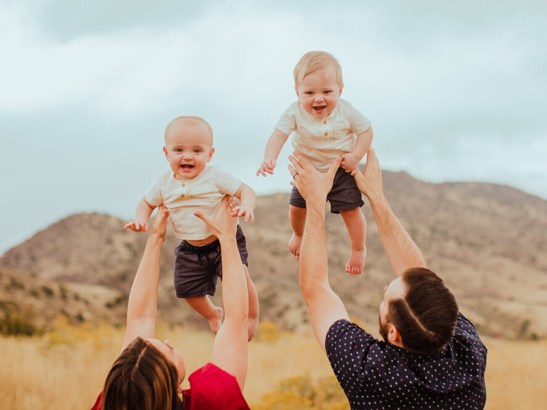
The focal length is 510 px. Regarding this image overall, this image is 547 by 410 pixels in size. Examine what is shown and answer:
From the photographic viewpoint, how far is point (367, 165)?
3800 millimetres

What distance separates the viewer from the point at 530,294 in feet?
91.1

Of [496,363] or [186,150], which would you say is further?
[496,363]

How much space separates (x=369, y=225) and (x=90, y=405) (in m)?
25.9

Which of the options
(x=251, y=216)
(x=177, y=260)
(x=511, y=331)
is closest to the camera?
(x=251, y=216)

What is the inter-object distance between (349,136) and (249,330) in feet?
5.51

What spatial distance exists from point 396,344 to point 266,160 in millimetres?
1549

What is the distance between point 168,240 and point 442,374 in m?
24.5

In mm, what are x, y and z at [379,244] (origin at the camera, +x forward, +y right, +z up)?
(32932, 6826, -2537)

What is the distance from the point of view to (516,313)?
80.6ft

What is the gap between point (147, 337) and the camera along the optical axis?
10.8 ft

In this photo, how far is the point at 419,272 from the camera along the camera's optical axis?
275 centimetres

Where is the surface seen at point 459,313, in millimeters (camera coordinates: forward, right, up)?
(3209, 1173, -685)

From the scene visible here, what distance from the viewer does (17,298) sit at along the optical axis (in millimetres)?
15455

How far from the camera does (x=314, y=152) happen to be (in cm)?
392

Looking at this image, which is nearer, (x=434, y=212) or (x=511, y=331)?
(x=511, y=331)

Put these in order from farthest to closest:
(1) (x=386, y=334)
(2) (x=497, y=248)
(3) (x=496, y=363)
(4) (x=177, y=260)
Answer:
(2) (x=497, y=248), (3) (x=496, y=363), (4) (x=177, y=260), (1) (x=386, y=334)

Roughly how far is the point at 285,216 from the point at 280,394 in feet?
79.2

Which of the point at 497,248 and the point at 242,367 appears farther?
the point at 497,248

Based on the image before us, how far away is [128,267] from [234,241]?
2158cm

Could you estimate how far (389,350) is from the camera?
278 centimetres

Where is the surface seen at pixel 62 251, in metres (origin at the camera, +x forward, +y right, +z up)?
(25.12, -10.31, -2.28)

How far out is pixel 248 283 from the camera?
3867 millimetres
